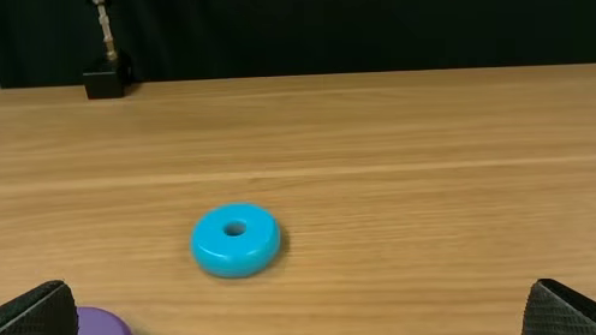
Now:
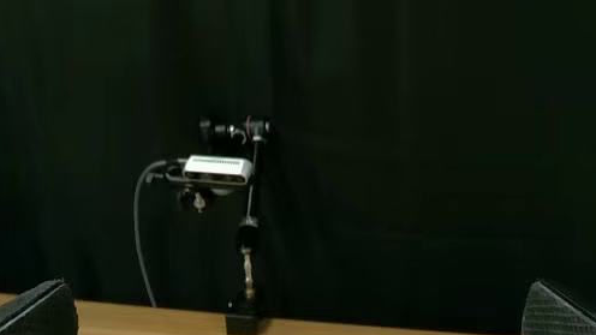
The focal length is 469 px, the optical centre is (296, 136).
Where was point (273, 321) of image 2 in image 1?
[143, 84]
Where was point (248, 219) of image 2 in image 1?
out of view
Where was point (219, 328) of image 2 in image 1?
[78, 95]
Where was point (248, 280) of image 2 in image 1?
[107, 38]
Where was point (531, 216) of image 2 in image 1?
out of view
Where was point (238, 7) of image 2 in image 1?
out of view
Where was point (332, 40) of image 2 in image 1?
out of view
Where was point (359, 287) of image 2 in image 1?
[241, 50]
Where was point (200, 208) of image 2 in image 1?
out of view
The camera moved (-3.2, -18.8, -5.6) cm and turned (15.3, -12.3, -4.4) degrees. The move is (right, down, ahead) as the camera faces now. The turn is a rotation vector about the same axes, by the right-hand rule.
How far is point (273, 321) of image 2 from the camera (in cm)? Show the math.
Same point in image 1: (143, 84)
Lens distortion: small
Without the rotation = (143, 84) rotated by (-15.3, 12.3, 4.4) degrees = (248, 203)
Shift in y = 203 - 321 = -118 px
Pixels from centre = 203 - 136 = 67 px
Depth = (focal length * move down - pixels from centre * move ahead) / shift = (469 * (-18.8) - 67 * (-5.6)) / (-118) = (-8817.2 - (-375.2)) / (-118) = -8442 / (-118) = 71.5 cm
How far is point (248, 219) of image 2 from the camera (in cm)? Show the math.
Same point in image 1: out of view, so can't triangulate
Estimated depth: about 70.5 cm
